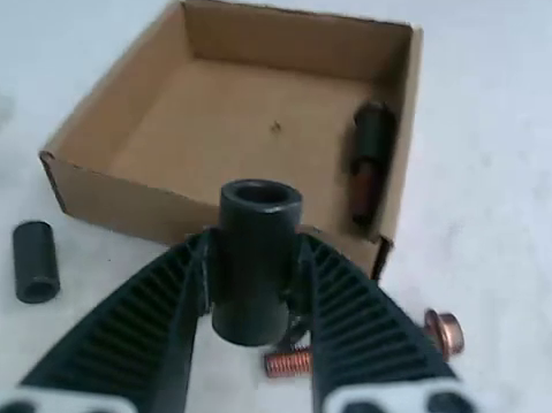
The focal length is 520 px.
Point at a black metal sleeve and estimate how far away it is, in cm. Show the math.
Location: (33, 249)
Opposite edges: (33, 221), (38, 302)
Span in pixels = √((38 − 33)² + (302 − 221)²) = 81 px
Physical span ≈ 3.6 cm
Depth = focal length × physical span / span in pixels = 520 × 3.6 / 81 = 23.1 cm
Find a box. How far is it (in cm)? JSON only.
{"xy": [228, 91], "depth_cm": 31.8}
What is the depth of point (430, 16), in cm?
36.1
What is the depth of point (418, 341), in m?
0.09
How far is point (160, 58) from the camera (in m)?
0.31
